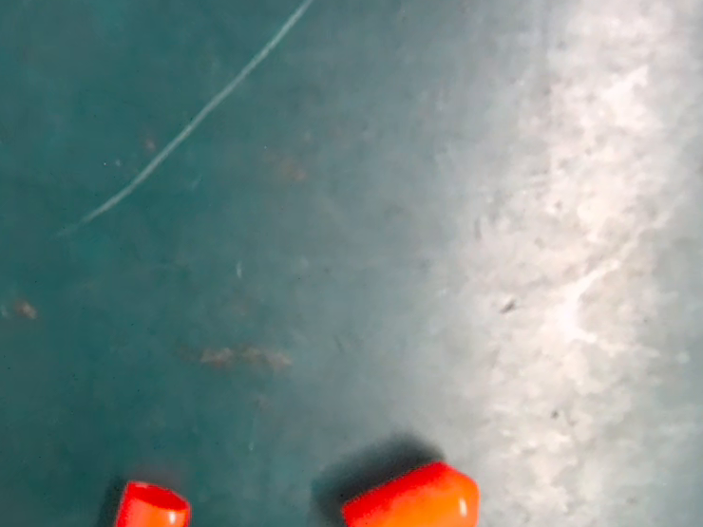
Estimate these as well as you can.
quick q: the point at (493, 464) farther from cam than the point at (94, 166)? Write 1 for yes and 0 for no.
1
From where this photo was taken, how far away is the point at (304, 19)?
~92 millimeters
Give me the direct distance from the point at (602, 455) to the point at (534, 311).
~25 millimeters
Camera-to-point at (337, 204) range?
~96 millimeters
